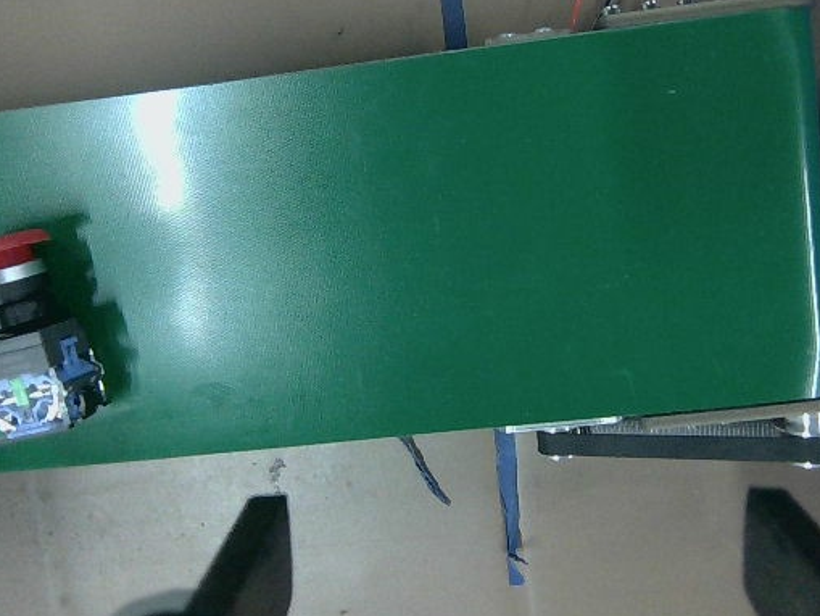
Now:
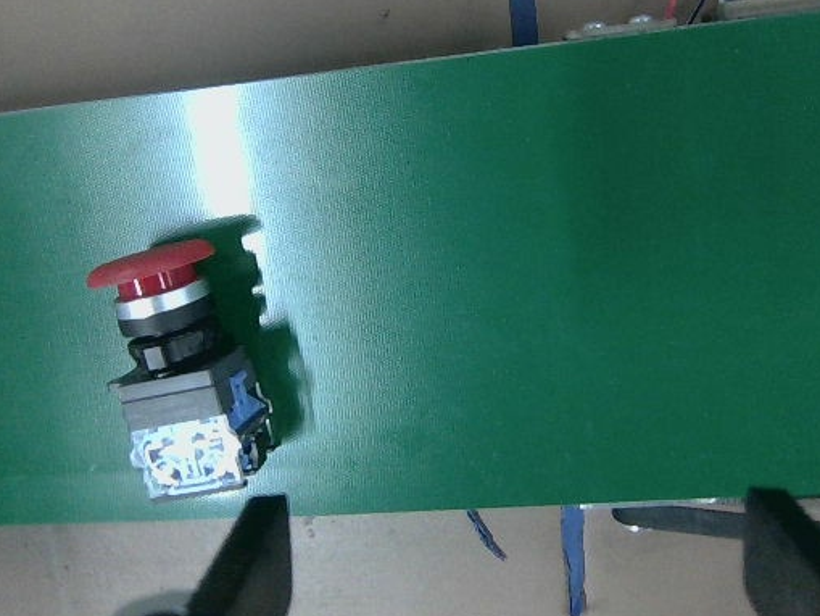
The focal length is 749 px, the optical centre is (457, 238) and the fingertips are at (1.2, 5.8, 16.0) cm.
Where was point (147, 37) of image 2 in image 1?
[129, 52]
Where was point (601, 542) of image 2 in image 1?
[532, 485]
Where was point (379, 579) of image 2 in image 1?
[339, 529]
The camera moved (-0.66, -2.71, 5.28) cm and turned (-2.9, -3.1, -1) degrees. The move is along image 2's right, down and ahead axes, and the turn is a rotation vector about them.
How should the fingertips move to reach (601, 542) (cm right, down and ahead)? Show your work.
Match in image 1: (532, 485)
Lens distortion: small
Without the rotation = (532, 485) rotated by (2.9, 3.1, 1) degrees = (568, 447)
Parallax in y = 447 - 542 = -95 px
Pixels from centre = 447 - 238 = 209 px
Depth = (focal length * move down - pixels from centre * move ahead) / parallax = (749 * (-2.71) - 209 * 5.28) / (-95) = (-2029.79 - 1103.52) / (-95) = -3133.31 / (-95) = 33.0 cm
Right of the camera = (x - centre x) * depth / focal length = (601 - 457) * 33.0 / 749 = 6.3 cm
Down from the camera = (y - centre y) * depth / focal length = (542 - 238) * 33.0 / 749 = 13.4 cm
Offset = (right, down, depth) - fingertips = (6.3, 13.4, 33.0) - (1.2, 5.8, 16.0) = (5.1, 7.6, 17.0) cm
Is that point where the fingertips would close? no
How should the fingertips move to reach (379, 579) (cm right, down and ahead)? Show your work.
Match in image 1: (339, 529)
Lens distortion: small
Without the rotation = (339, 529) rotated by (2.9, 3.1, 1) degrees = (377, 483)
Parallax in y = 483 - 579 = -96 px
Pixels from centre = 483 - 238 = 245 px
Depth = (focal length * move down - pixels from centre * move ahead) / parallax = (749 * (-2.71) - 245 * 5.28) / (-96) = (-2029.79 - 1293.6) / (-96) = -3323.39 / (-96) = 34.6 cm
Right of the camera = (x - centre x) * depth / focal length = (379 - 457) * 34.6 / 749 = -3.6 cm
Down from the camera = (y - centre y) * depth / focal length = (579 - 238) * 34.6 / 749 = 15.8 cm
Offset = (right, down, depth) - fingertips = (-3.6, 15.8, 34.6) - (1.2, 5.8, 16.0) = (-4.8, 10.0, 18.6) cm
Is that point where the fingertips would close? no
